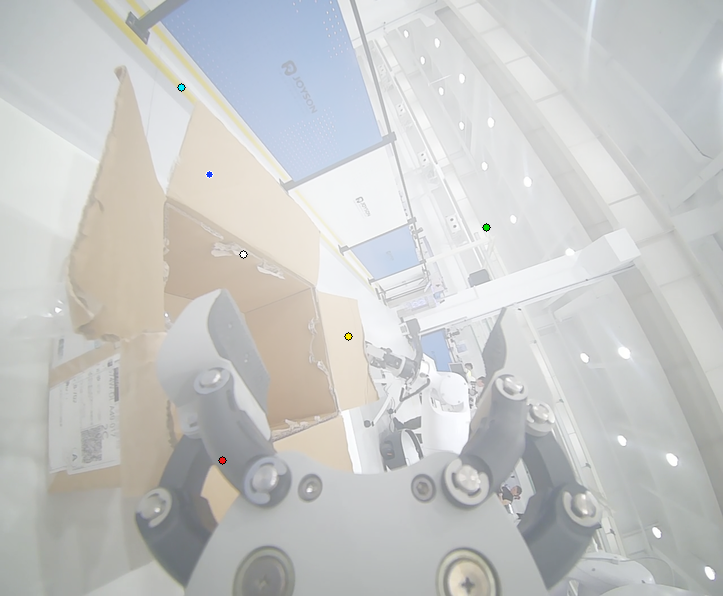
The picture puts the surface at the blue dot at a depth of 11 inches.
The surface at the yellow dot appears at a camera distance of 22 inches.
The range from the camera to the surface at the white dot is 14 inches.
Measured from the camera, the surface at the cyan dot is 59 inches away.
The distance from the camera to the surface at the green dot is 261 inches.
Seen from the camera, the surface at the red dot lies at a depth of 3 inches.
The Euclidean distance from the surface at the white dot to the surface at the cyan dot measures 75 inches.
